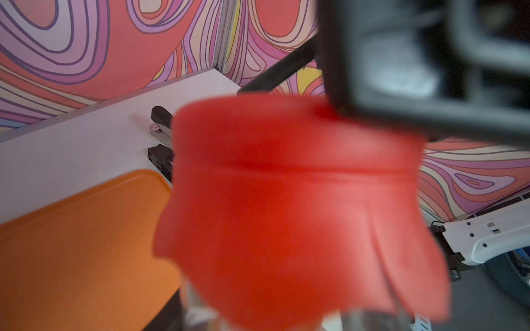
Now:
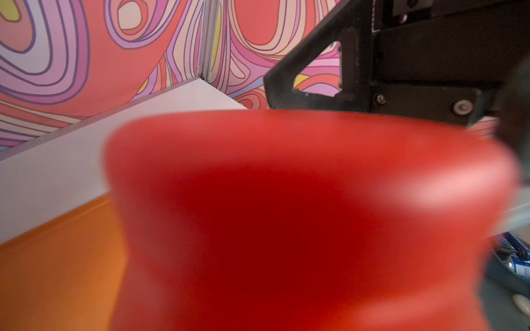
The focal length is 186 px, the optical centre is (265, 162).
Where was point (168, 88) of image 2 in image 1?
[183, 76]
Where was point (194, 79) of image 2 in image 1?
[209, 69]
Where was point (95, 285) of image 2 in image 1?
[106, 266]
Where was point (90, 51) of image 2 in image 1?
[110, 33]
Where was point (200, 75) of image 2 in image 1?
[215, 66]
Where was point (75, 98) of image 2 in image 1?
[93, 79]
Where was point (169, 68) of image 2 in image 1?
[185, 56]
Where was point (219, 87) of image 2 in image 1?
[233, 78]
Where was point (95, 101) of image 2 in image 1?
[112, 84]
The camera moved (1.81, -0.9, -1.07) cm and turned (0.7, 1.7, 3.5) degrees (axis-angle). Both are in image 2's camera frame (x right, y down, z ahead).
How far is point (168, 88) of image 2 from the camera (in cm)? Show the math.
In image 1: (183, 76)
Lens distortion: small
With the camera's turn undone = (183, 76) rotated by (-0.7, -1.7, -3.5) degrees = (172, 83)
Disparity in y = 83 - 88 = -5 px, too small to triangulate
Depth ~ 62.9 cm
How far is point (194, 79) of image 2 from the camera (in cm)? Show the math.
In image 1: (209, 69)
Lens distortion: small, but non-square pixels can throw off triangulation
Depth ~ 71.7 cm
